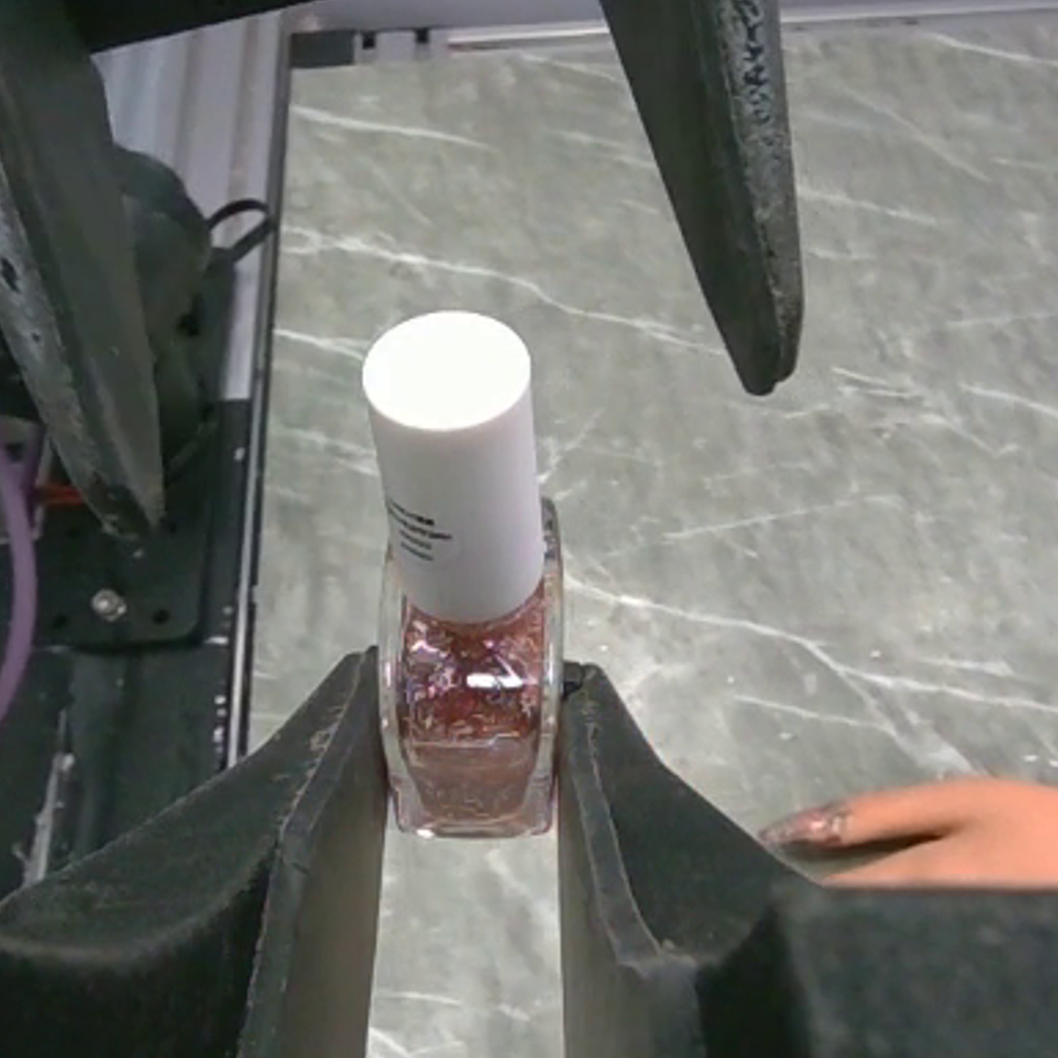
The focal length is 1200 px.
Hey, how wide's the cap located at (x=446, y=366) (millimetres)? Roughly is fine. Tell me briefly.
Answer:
That'd be about 15 millimetres.
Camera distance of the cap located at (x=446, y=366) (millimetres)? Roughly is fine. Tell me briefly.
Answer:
The depth is 109 millimetres.
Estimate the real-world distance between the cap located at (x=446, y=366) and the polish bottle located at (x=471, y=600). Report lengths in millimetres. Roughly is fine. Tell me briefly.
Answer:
Best guess: 27 millimetres.
